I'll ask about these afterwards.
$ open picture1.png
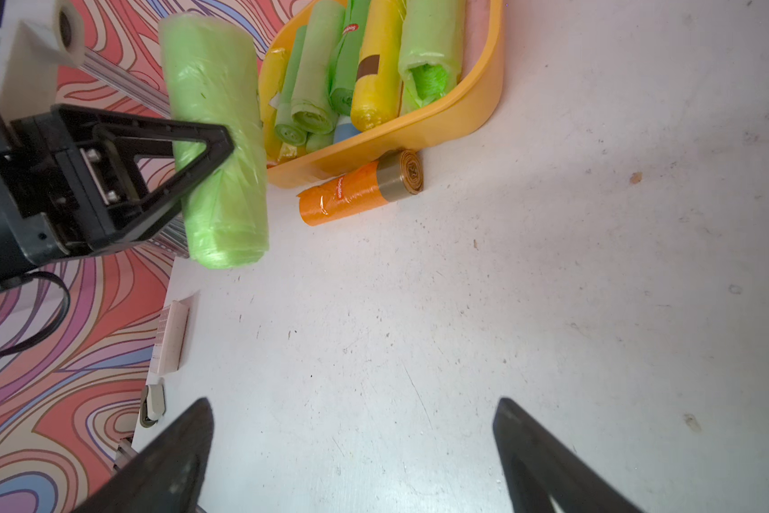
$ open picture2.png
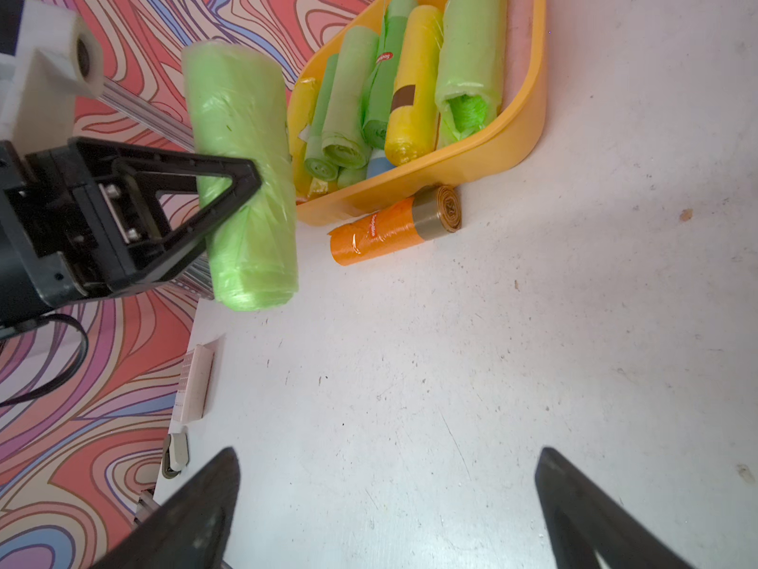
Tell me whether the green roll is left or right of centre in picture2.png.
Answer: left
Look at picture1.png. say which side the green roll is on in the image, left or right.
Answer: left
